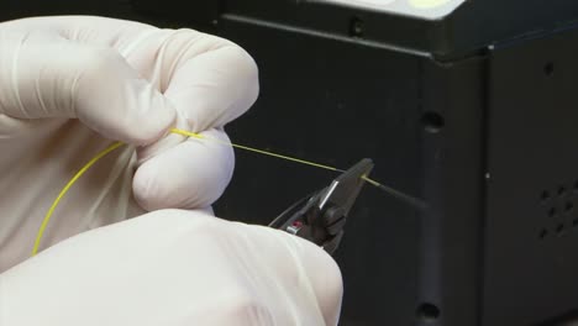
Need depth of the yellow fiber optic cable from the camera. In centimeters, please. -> Close to 36.7 cm.
